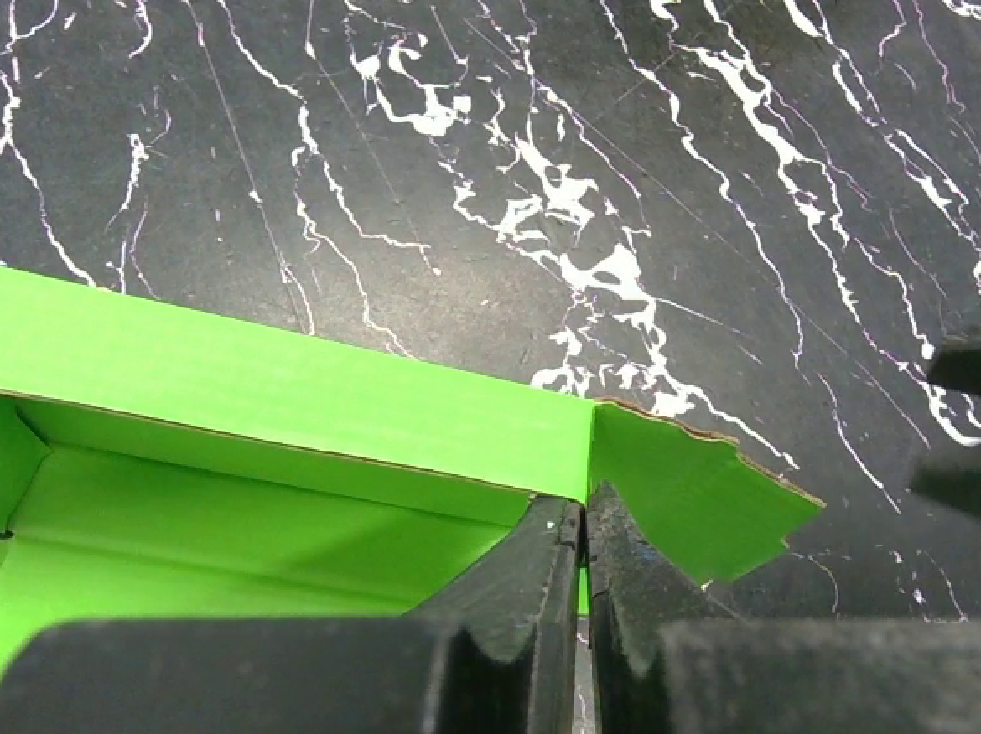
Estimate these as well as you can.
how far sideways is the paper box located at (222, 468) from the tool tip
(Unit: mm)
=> 91 left
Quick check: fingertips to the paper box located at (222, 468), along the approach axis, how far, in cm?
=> 2.3
